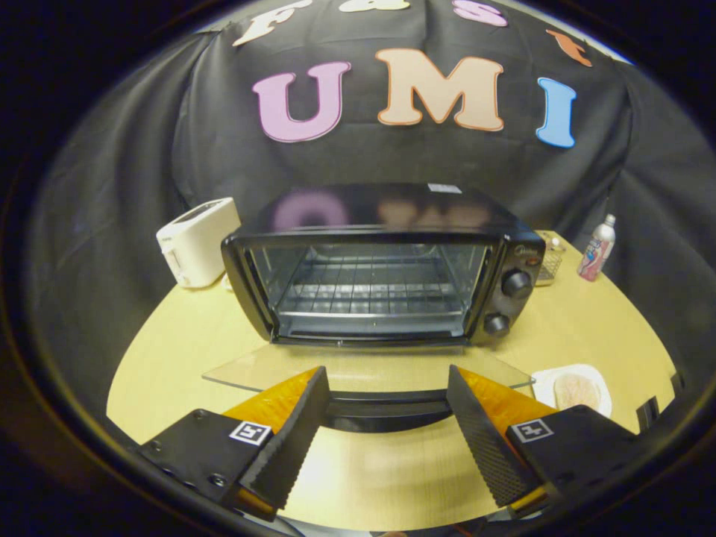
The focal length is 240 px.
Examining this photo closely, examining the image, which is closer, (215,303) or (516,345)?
(516,345)

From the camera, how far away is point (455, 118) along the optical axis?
0.502 metres

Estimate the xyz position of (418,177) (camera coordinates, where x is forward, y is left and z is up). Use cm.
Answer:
(63.8, -16.2, 29.9)

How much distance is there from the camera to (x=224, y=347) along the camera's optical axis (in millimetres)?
349

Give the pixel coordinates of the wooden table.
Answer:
[172,358]

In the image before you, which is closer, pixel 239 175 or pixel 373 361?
pixel 373 361

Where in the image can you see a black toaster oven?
(388,268)

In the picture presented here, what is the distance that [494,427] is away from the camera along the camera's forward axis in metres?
0.063

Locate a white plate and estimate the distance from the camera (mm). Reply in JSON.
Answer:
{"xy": [546, 385], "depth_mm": 215}

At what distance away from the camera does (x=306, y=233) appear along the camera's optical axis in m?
0.215

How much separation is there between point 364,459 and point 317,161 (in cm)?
75.9

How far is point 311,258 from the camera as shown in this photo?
437 millimetres

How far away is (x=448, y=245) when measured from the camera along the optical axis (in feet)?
0.684

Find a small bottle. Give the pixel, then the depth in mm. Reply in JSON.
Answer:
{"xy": [597, 247], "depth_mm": 363}

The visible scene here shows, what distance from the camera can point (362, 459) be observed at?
0.615 feet

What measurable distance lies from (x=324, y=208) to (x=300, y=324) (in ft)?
0.577

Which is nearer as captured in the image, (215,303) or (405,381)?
(405,381)

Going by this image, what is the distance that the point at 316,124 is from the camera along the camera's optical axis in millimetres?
570

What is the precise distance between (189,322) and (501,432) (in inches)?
21.33

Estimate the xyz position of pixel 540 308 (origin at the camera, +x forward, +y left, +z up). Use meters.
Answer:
(0.354, -0.334, -0.083)

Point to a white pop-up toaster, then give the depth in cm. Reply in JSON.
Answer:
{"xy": [197, 240], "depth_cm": 44.1}

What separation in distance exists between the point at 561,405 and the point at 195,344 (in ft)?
1.920
